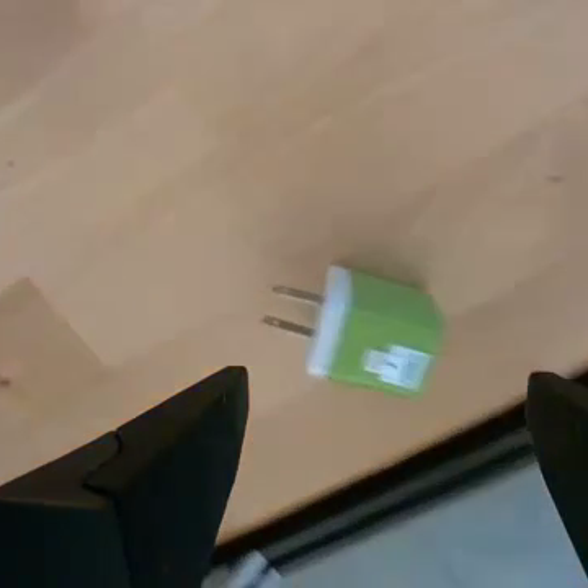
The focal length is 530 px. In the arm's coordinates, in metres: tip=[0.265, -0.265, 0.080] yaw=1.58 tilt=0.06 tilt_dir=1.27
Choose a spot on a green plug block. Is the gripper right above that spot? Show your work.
Green plug block: at (371, 334)
Spot straight below the gripper: (355, 280)
Gap right in the picture ≈ 0.004 m
Gap up in the picture ≈ -0.013 m
Picture right, in the arm's axes = (cos(yaw), sin(yaw)) = (cos(1.58), sin(1.58)) = (-0.009, 1.000)
Picture up, in the arm's axes = (-sin(yaw), cos(yaw)) = (-1.000, -0.009)
Move = gap right * picture right + gap up * picture up = 0.004 * (-0.009, 1.000) + (-0.013) * (-1.000, -0.009) = (0.013, 0.004) m
Target = tip + move = (0.265, -0.265) + (0.013, 0.004) = (0.278, -0.261) m
Length of the move = sqrt(0.013^2 + 0.004^2) = 0.014 m
Lined up (within 0.02 m)? 0.014 < 0.02, so yes
